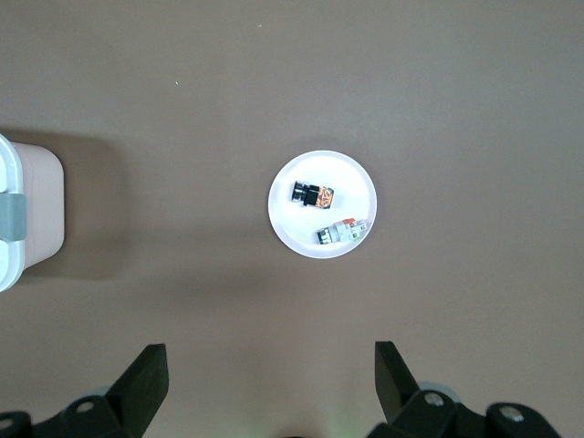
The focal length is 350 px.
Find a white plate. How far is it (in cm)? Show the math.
Location: (297, 223)
Edge pixels: (268, 204), (376, 204)
Apparent span = 376 - 268 = 108 px
Actual span ≈ 18.5 cm
Distance from the camera = focal length * actual span / apparent span = 350 * 18.5 / 108 = 60.0 cm
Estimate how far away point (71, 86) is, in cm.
59.4
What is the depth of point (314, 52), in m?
0.582
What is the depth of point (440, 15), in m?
0.571
